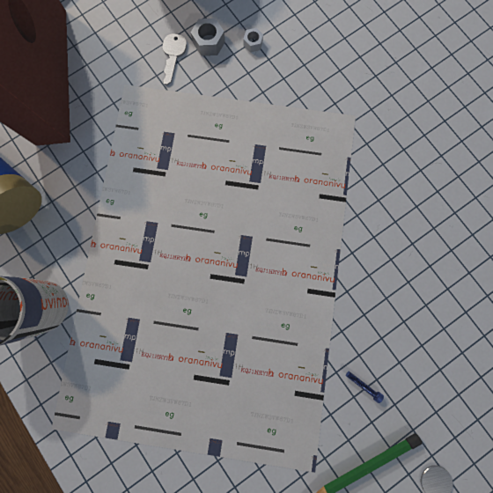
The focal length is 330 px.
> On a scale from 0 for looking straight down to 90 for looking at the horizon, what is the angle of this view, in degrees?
7
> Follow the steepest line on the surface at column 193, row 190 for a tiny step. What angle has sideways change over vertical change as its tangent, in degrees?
90
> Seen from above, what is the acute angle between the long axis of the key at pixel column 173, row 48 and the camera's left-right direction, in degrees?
79
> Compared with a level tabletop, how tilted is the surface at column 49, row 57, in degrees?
90
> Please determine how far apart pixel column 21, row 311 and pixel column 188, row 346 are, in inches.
5
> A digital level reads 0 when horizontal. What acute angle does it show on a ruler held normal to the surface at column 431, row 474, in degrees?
89
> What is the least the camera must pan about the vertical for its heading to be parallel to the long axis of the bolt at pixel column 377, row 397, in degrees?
49
